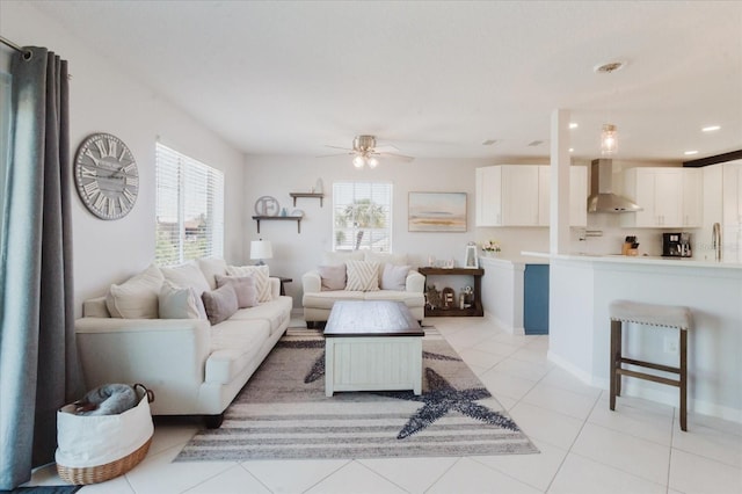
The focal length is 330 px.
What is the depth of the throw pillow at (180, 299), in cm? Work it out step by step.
Opposite edges: (158, 307), (204, 307)
Physical span ≈ 33.4 cm
Apparent span = 204 − 158 = 46 px
Distance = focal length × physical span / apparent span = 330 × 33.4 / 46 = 239.6 cm
